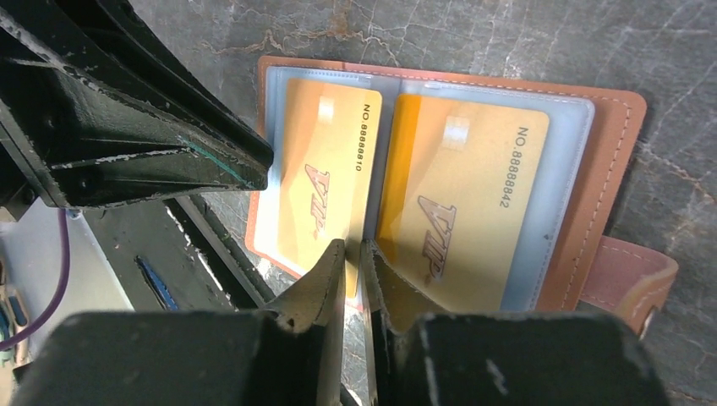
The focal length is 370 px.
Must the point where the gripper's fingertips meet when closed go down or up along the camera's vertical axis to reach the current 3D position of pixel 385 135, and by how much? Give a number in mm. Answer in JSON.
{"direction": "up", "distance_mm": 43}

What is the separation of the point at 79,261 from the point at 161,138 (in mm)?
332

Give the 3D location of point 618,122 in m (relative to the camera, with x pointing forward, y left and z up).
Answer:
(0.102, -0.074, 0.023)

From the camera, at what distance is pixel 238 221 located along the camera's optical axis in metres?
0.21

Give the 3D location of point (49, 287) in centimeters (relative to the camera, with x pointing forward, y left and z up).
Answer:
(47.2, 40.1, -10.8)

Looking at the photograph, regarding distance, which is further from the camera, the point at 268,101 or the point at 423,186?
the point at 268,101

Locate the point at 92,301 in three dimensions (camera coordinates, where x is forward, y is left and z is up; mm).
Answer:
(376, 274, -101)

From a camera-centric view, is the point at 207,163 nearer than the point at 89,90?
No

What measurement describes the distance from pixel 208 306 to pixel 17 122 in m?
0.16

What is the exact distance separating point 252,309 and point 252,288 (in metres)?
0.01

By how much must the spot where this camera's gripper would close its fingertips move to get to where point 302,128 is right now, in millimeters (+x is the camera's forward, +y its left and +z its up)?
(11, 23, 50)

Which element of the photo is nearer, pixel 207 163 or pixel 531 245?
pixel 531 245

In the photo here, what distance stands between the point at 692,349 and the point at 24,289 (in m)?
0.76

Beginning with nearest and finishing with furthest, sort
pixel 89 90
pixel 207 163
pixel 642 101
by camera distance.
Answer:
pixel 642 101, pixel 89 90, pixel 207 163

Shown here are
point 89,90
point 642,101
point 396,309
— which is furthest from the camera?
point 89,90

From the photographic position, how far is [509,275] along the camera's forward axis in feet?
0.39

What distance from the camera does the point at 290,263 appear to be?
0.581 ft

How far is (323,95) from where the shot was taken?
0.493 feet

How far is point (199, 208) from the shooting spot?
258 mm

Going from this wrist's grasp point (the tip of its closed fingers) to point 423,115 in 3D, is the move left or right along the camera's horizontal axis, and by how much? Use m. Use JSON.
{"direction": "right", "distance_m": 0.025}

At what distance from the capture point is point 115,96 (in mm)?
121

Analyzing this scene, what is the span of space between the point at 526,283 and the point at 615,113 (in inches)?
2.21

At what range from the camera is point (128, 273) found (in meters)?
0.30

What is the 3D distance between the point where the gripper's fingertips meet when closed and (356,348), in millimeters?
55

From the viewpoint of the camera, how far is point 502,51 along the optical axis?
0.12 meters

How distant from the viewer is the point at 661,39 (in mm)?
96

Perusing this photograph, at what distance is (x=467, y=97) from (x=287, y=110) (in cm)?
8.2
